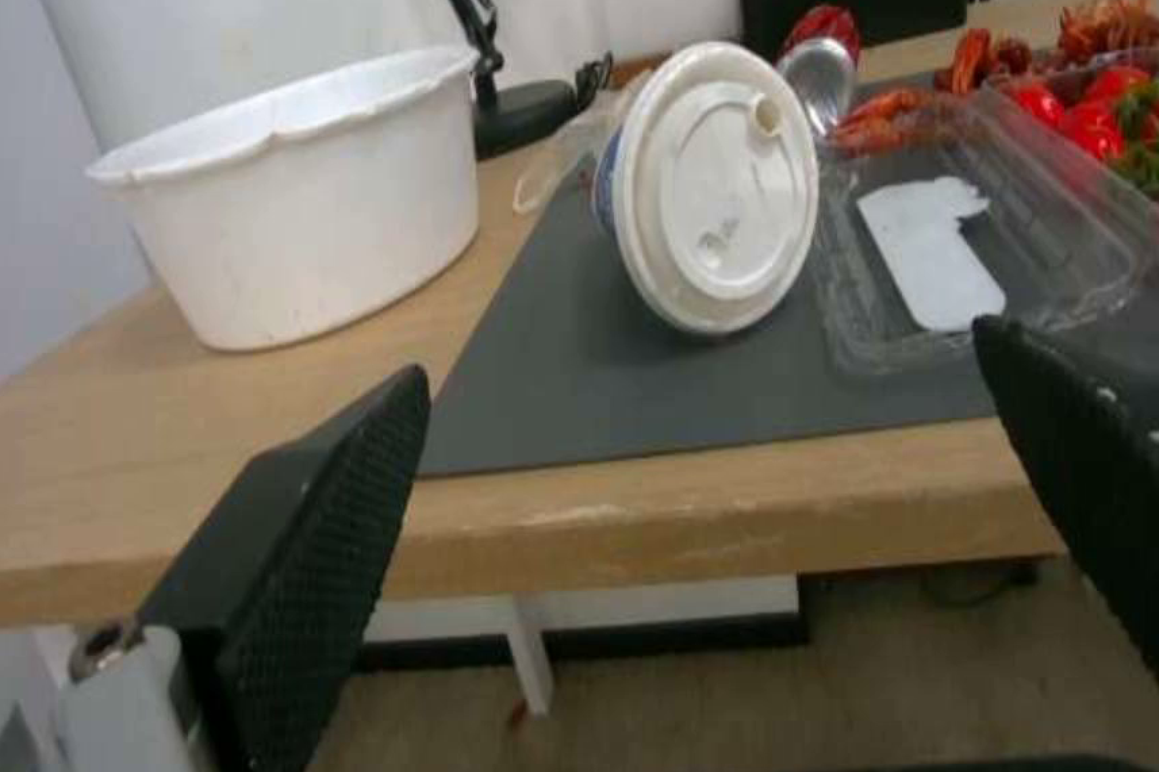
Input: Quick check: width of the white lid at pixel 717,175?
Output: roughly 8.6 centimetres
